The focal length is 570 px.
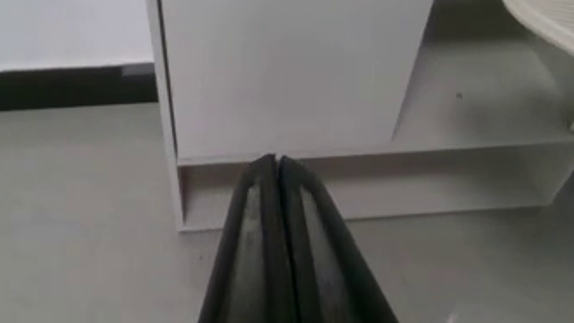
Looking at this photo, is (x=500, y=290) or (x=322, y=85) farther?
(x=500, y=290)

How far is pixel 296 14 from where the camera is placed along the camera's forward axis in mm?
549

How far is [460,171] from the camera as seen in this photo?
0.869 m

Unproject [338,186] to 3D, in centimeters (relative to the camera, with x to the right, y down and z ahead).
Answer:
(6.9, 3.7, 82.4)

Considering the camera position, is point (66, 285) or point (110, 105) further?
point (110, 105)

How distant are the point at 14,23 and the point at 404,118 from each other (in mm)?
562

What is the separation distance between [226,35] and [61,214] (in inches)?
15.46

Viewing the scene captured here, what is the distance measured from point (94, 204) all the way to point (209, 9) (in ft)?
1.268

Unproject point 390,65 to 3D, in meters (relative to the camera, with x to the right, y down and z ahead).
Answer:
(0.104, -0.100, 0.614)

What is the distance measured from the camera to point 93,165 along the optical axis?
830 millimetres

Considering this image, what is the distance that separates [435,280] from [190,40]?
0.459m

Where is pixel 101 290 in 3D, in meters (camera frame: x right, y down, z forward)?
(-0.241, 0.167, 0.702)

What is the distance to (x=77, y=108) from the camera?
2.926ft

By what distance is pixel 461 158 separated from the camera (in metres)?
0.875

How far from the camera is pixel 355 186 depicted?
2.724ft

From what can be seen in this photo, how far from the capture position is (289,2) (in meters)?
0.539

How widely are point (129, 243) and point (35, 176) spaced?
190 millimetres

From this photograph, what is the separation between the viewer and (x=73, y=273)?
0.714m

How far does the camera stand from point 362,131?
68.1 cm

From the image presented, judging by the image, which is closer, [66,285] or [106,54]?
[66,285]

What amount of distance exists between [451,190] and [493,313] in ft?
0.619
